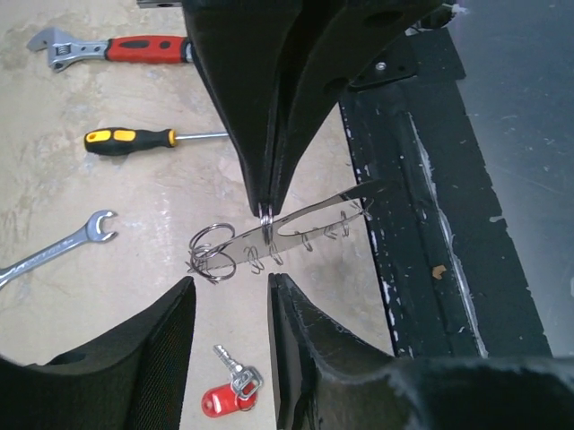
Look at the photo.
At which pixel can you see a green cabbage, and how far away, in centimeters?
not in the image

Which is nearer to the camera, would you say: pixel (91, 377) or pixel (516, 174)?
pixel (91, 377)

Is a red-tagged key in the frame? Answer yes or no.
yes

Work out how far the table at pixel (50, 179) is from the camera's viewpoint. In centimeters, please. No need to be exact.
42

